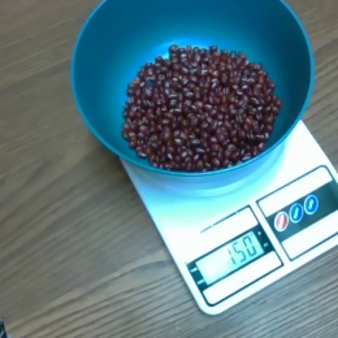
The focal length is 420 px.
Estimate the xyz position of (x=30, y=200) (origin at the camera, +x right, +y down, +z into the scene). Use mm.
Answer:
(-119, 28, 381)

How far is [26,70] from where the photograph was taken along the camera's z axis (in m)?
0.431

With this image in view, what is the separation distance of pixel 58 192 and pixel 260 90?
19.5 centimetres

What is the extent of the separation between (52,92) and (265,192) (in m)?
0.224

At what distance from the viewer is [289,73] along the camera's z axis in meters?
0.324

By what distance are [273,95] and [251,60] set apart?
0.042 metres

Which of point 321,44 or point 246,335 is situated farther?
point 321,44

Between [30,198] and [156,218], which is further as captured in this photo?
[30,198]

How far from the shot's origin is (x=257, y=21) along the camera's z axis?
335 millimetres

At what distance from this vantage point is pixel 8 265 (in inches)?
14.22

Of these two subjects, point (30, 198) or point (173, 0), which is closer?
point (173, 0)

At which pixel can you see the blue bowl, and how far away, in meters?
(192, 72), 0.349 meters

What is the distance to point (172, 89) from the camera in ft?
1.136

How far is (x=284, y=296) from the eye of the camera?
0.328 meters

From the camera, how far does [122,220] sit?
36.6 cm

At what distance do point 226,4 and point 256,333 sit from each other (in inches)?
10.33

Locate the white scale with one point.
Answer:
[281, 230]

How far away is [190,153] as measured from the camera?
0.324 metres

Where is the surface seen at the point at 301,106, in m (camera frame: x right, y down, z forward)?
(0.091, -0.043, 0.285)
